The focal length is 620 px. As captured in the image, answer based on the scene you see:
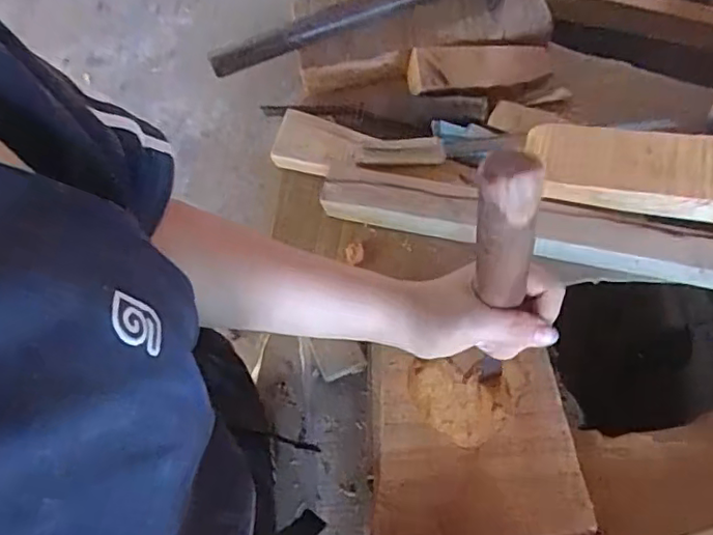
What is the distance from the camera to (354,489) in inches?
24.96

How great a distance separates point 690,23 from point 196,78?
133.8cm

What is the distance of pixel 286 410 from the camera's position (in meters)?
0.714

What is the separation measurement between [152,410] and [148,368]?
15 mm

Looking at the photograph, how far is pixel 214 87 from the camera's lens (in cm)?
171.2

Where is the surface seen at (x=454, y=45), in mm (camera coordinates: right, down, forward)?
(107, -235, 657)

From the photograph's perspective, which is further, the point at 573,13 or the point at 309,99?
the point at 573,13

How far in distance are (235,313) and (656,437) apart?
1.206ft

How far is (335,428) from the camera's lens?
0.668m

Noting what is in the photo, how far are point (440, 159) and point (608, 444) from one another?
30.4cm

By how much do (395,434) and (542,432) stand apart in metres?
0.114

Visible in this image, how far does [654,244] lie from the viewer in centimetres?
52.6

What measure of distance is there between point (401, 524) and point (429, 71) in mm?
452

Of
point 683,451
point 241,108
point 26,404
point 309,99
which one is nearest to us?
point 26,404

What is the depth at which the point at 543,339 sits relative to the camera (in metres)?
0.375

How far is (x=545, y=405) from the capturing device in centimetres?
48.1

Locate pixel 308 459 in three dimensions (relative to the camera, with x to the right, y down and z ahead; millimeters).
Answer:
(-48, 206, 664)

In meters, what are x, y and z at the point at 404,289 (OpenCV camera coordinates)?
(0.034, 0.016, 0.415)

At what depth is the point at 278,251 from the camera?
424 millimetres

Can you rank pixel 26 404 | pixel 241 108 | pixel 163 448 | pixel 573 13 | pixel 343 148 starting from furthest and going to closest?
pixel 241 108
pixel 573 13
pixel 343 148
pixel 163 448
pixel 26 404

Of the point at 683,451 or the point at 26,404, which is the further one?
the point at 683,451

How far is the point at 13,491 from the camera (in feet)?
0.601

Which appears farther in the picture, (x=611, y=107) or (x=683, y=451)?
(x=611, y=107)
